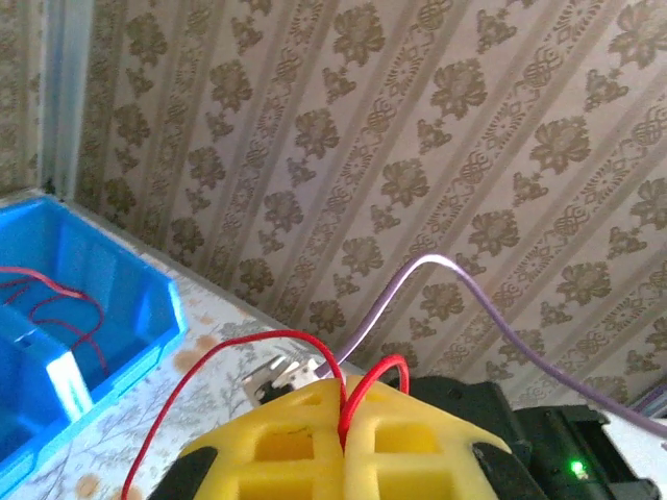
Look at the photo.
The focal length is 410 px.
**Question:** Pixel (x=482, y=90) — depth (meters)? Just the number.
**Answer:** 0.489

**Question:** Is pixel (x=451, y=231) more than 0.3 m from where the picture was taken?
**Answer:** yes

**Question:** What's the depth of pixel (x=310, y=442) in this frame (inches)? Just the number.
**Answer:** 2.9

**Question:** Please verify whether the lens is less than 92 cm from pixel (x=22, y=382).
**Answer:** yes

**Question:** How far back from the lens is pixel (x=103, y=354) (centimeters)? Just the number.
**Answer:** 49.7

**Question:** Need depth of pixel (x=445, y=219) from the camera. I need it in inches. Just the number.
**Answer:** 22.3

